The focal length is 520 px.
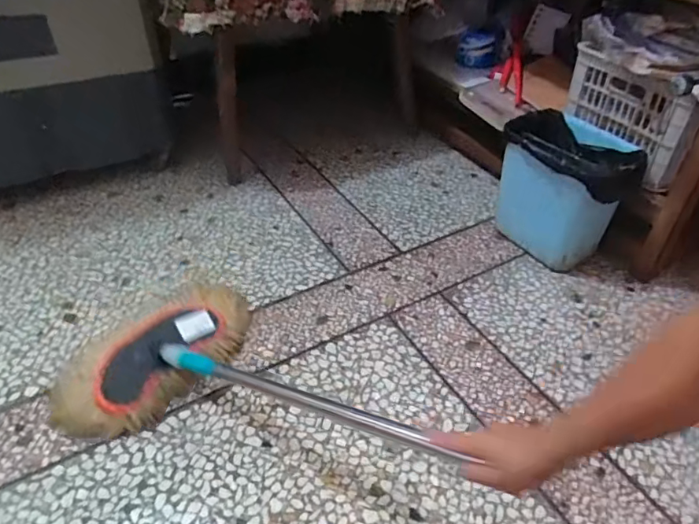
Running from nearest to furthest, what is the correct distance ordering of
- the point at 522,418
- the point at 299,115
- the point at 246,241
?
the point at 522,418 < the point at 246,241 < the point at 299,115

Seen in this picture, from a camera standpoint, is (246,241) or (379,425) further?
(246,241)

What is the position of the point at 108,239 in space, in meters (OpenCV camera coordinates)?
(-0.561, -0.052, 1.246)

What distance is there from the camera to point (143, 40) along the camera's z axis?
4.173 ft

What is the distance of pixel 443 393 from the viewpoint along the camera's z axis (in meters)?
0.91

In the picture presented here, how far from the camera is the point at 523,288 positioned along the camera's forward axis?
1.13 metres

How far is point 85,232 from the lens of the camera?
4.169 ft

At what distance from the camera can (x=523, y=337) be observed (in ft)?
3.34

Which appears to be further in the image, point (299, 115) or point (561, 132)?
point (299, 115)

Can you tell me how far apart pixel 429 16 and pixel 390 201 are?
1.713ft

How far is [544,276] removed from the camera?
1154 millimetres

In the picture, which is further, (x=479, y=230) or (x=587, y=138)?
(x=479, y=230)

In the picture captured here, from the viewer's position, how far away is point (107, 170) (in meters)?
1.47

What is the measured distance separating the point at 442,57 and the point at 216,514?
133.9cm

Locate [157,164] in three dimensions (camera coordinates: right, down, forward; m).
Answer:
(-0.549, -0.279, 1.522)

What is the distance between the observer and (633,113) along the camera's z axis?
105.6 cm

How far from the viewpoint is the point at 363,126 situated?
1528 mm

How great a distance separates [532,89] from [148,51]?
1.00 metres

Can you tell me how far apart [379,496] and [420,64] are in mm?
1209

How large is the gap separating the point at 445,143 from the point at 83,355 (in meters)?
1.16

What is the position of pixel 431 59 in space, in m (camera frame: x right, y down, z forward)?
(0.246, -0.604, 1.527)

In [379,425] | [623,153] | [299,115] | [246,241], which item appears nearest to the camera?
[379,425]

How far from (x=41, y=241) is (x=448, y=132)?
1150mm
